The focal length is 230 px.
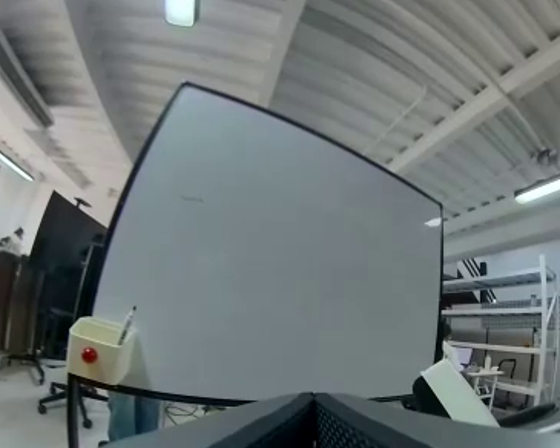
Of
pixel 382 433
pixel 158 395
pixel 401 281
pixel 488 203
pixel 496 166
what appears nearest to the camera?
pixel 382 433

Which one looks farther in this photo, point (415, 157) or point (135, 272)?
point (415, 157)

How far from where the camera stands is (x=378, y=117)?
6.763 feet

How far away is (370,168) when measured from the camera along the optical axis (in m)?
0.852

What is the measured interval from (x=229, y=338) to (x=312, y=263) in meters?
0.303

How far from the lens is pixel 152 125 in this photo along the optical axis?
2744 millimetres

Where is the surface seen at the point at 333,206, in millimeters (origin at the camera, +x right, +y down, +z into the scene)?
(169, -60, 736)

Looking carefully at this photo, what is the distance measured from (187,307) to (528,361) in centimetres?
424.0

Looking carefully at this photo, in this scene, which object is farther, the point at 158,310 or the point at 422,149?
the point at 422,149

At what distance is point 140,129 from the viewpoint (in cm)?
285.6

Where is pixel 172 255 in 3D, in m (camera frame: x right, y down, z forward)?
(-0.260, 0.068, 0.545)

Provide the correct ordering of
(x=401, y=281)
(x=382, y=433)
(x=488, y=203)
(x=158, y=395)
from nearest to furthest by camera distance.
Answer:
(x=382, y=433) → (x=158, y=395) → (x=401, y=281) → (x=488, y=203)

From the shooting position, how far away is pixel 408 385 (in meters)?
0.608

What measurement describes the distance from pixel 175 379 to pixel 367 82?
7.319ft

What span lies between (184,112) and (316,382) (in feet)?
2.862

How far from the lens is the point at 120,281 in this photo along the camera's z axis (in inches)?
19.30

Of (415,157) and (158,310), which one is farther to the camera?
(415,157)

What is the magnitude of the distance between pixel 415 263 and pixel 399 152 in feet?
6.633

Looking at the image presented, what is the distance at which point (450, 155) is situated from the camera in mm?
2119

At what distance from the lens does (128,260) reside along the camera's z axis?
51.2cm

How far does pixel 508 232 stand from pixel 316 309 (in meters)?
3.617

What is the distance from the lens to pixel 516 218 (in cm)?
230.9

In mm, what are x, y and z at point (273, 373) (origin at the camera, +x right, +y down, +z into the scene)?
(-27, 377, 512)
